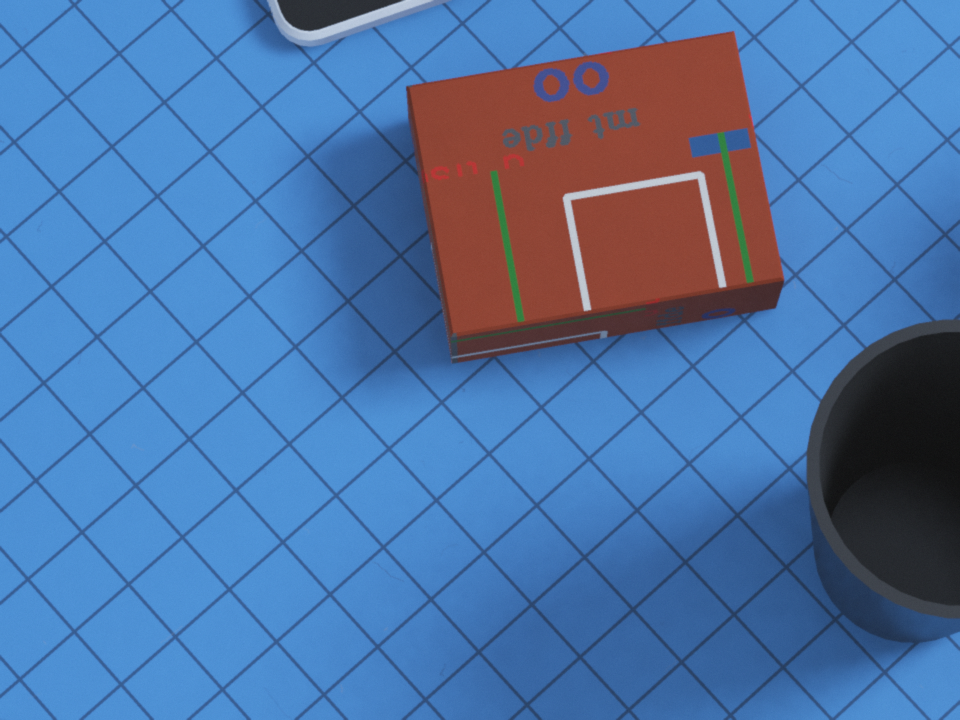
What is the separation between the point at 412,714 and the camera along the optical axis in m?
0.925

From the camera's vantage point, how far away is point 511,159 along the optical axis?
0.927 metres

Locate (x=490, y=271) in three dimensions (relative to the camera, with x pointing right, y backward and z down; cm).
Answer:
(0.3, -92.0, -2.2)

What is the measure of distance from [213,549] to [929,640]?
0.604 feet

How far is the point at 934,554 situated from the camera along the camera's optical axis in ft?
3.050

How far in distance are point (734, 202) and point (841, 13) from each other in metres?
0.075

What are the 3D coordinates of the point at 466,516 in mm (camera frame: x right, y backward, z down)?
(-3, -936, 40)

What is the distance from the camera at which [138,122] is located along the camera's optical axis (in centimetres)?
96.1

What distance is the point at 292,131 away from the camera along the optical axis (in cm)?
96.1

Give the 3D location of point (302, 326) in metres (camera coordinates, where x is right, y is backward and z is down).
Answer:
(-0.046, -0.948, -0.009)

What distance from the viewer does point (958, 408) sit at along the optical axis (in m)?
0.892

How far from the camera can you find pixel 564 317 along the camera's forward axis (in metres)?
0.918

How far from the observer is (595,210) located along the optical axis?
924 mm

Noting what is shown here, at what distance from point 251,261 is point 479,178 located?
0.224 feet

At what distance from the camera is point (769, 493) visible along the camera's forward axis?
0.938 m

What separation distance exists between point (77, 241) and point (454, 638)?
0.144 meters

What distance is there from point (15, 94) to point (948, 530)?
10.63 inches

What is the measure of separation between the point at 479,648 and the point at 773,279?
12.0cm
